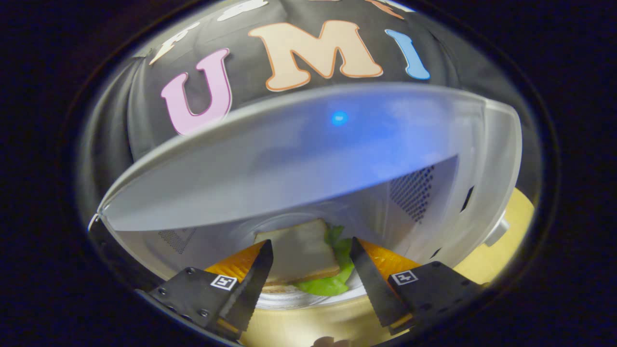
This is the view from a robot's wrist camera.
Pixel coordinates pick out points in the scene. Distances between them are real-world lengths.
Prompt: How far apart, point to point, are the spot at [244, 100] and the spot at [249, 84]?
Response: The distance is about 53 millimeters.

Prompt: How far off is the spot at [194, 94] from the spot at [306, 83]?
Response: Best guess: 347 millimeters.

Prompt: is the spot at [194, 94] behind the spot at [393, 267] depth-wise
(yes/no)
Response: Yes.

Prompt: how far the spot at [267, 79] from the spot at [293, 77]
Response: Estimated: 71 millimeters.

